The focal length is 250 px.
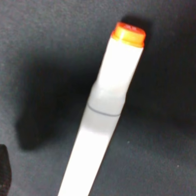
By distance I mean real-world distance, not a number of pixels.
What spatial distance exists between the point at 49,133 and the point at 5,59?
42 millimetres

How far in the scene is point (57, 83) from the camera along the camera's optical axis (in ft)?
0.378

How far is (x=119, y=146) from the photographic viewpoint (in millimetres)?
131

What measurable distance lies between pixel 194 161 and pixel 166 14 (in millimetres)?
67

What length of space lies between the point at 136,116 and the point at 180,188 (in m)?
0.056

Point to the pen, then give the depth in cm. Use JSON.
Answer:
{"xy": [103, 114], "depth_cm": 10.3}

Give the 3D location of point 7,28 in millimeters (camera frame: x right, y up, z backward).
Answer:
(-38, 29, -105)

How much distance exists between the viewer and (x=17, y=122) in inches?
4.97

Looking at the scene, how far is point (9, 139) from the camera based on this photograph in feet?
0.431

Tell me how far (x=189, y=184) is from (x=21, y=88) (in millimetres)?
105

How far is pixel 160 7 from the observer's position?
98mm

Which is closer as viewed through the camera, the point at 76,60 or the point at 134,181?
the point at 76,60

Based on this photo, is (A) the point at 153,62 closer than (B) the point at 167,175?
Yes

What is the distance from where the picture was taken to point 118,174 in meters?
0.140

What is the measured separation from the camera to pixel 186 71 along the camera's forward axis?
109 mm

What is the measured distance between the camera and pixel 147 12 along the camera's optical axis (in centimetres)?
10.0

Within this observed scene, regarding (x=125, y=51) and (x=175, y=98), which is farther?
(x=175, y=98)

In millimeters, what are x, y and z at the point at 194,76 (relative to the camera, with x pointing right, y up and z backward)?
(43, 10, -110)
